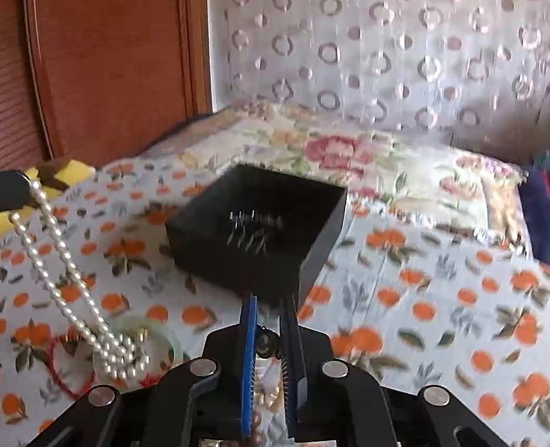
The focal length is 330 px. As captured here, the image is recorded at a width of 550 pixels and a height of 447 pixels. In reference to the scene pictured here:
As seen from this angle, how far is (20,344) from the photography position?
0.713 ft

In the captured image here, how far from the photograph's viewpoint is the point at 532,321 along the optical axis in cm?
23.5

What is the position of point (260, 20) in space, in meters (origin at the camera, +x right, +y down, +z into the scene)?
(-0.092, -1.374, 1.920)

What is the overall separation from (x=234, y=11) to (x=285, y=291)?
90.41 inches

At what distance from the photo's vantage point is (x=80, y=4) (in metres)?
0.71

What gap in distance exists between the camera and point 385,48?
5.665 feet

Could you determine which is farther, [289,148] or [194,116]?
[194,116]

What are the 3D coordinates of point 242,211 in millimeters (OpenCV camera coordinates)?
(-37, -14, 373)

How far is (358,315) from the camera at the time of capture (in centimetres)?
26.1

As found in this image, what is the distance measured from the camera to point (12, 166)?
0.72 metres

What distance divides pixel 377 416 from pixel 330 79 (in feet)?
7.18

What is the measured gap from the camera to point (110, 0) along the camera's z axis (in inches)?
31.57

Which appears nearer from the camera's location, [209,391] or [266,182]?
[209,391]

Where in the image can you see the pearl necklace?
(68, 264)

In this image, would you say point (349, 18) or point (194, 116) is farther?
point (349, 18)

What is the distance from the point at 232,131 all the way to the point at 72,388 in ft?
3.77

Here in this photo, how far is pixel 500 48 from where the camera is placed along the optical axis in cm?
138.2

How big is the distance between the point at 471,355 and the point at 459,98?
1.98 metres
